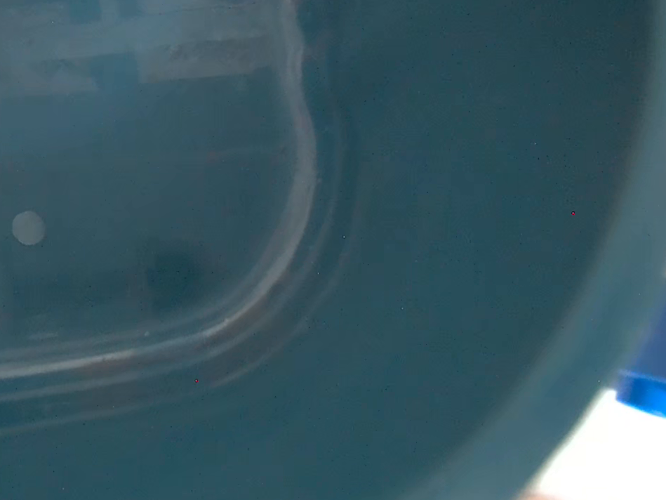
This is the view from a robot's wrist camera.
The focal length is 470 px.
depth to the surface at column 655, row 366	10.6cm
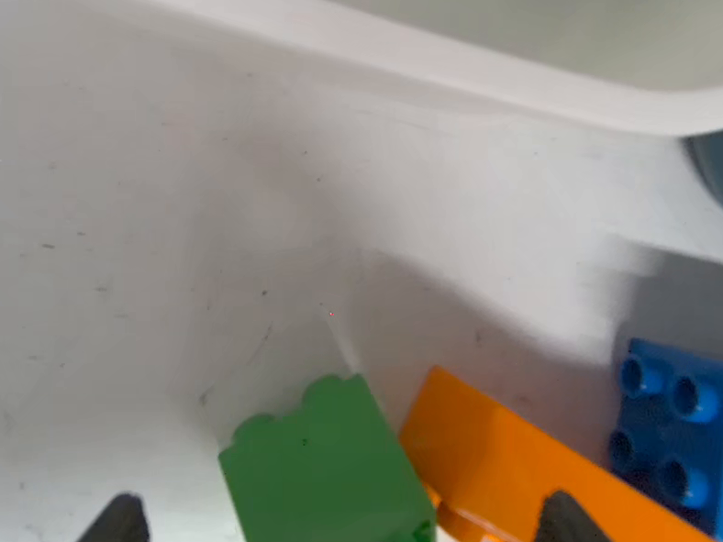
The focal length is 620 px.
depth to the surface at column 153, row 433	13.2cm
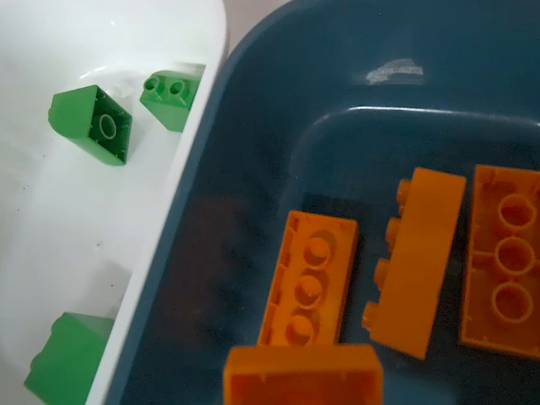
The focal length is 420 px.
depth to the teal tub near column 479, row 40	15.4cm
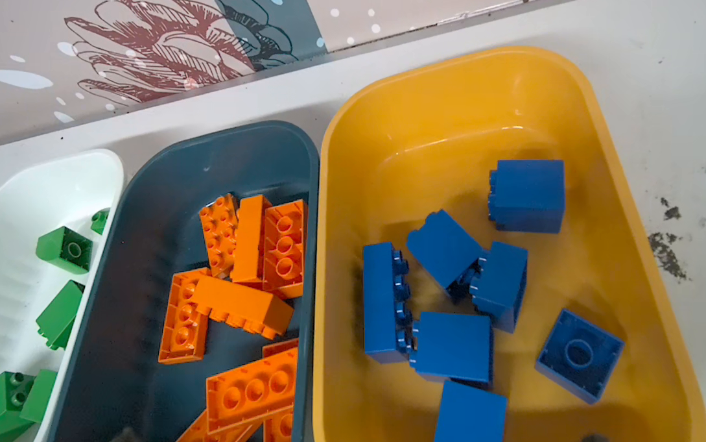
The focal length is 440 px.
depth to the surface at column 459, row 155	31.9cm
